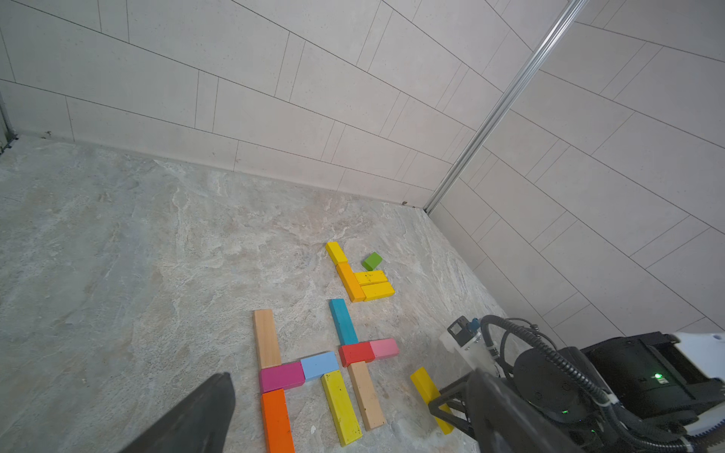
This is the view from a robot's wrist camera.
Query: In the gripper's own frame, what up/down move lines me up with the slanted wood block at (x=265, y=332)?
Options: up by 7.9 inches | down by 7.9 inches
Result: down by 7.9 inches
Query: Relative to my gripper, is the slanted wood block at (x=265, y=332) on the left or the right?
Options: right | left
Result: left
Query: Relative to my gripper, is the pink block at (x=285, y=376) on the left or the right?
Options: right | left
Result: left
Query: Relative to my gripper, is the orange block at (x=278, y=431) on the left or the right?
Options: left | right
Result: left
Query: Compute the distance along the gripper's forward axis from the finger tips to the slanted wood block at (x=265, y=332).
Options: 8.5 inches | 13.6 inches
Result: 8.5 inches
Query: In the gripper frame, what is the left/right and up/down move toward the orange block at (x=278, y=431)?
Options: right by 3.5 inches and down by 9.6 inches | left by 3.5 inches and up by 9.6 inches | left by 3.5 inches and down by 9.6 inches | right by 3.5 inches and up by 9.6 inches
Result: left by 3.5 inches and down by 9.6 inches
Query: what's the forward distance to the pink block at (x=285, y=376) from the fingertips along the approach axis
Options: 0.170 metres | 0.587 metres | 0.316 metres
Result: 0.170 metres
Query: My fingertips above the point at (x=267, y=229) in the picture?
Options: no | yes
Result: no
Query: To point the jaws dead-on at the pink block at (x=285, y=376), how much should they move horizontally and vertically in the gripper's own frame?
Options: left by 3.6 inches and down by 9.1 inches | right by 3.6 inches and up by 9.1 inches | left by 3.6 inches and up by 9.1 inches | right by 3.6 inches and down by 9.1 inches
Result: left by 3.6 inches and down by 9.1 inches
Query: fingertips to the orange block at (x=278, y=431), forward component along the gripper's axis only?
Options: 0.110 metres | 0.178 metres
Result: 0.110 metres
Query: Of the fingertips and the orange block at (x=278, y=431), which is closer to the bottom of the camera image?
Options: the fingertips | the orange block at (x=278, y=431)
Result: the orange block at (x=278, y=431)
